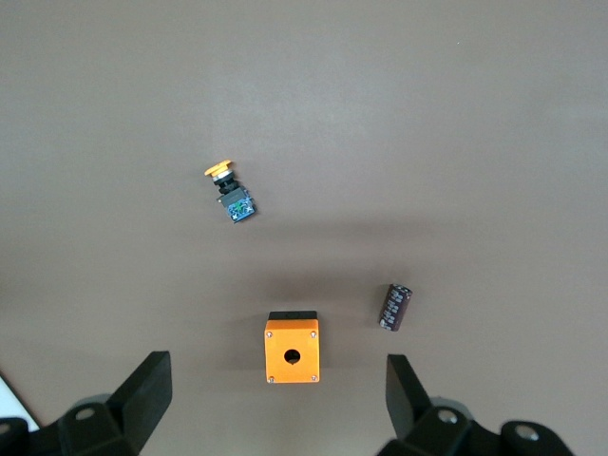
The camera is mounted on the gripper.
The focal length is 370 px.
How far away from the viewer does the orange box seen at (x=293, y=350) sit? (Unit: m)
Depth: 0.50 meters.
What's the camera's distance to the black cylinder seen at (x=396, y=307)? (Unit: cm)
Roughly 51 centimeters.
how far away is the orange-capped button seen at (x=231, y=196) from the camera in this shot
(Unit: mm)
Roughly 487 millimeters.
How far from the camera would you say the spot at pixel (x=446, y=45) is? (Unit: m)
It's about 0.48 meters away.
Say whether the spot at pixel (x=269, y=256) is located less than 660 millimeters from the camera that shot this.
yes
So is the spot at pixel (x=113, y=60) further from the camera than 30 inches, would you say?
no
